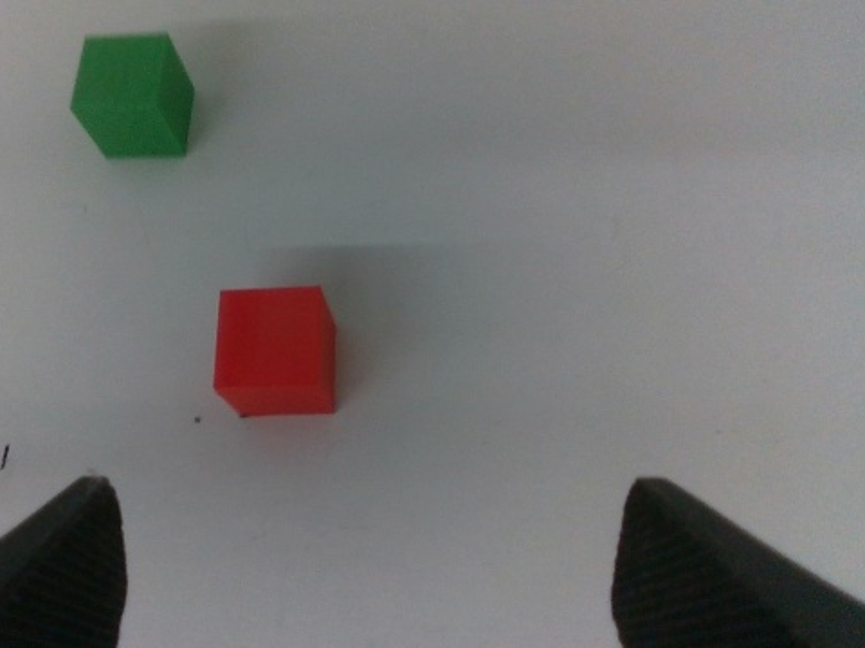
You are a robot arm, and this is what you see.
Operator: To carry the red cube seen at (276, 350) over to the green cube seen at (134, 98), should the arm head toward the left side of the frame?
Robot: yes
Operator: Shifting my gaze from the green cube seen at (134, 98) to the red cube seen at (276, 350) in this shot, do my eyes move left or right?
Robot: right
